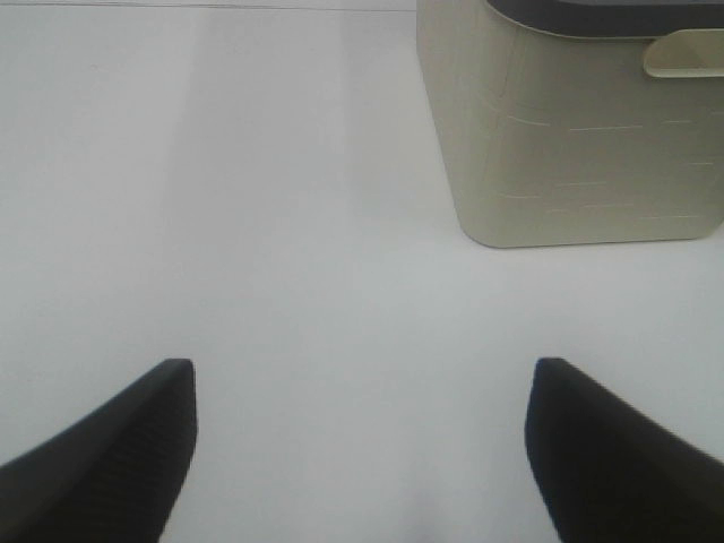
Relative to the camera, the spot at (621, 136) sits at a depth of 367 millimetres.
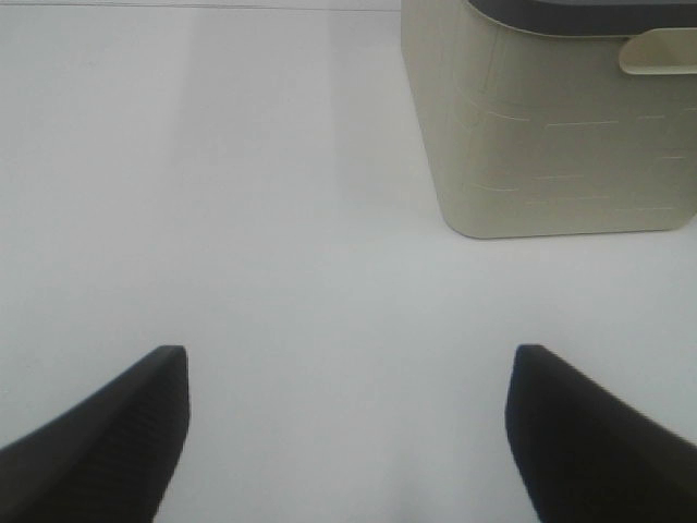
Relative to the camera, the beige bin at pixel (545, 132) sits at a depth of 364 millimetres.
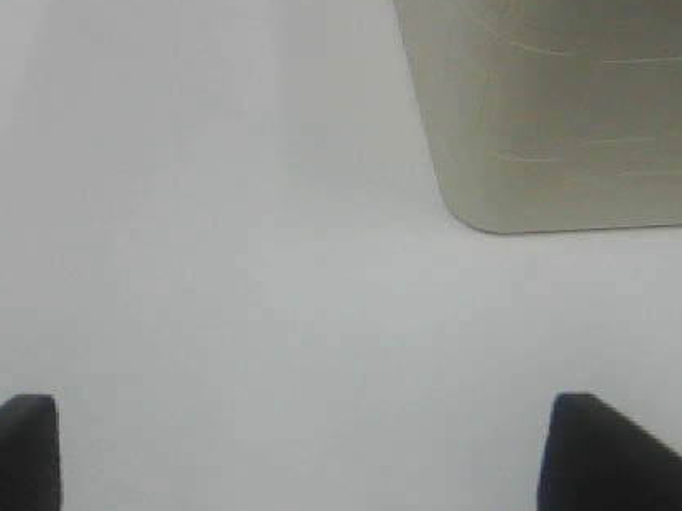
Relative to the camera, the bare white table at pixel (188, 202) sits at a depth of 451 millimetres.
